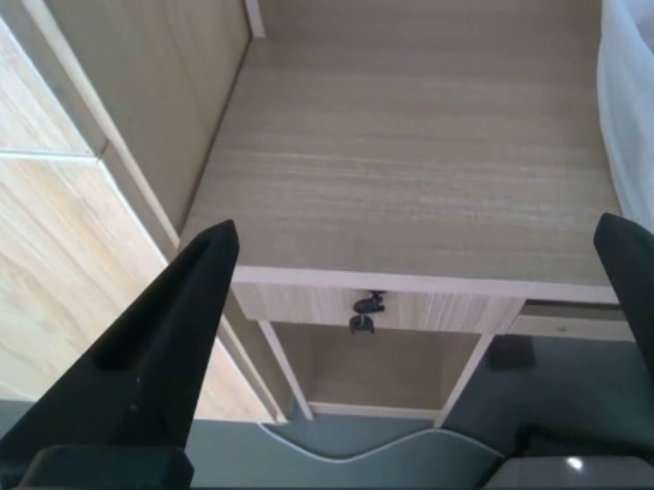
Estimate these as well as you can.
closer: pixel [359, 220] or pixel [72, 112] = pixel [72, 112]
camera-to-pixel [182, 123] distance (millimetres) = 431
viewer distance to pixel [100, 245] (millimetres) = 426
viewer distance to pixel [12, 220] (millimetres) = 409
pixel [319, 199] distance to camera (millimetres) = 444
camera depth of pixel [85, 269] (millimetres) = 469
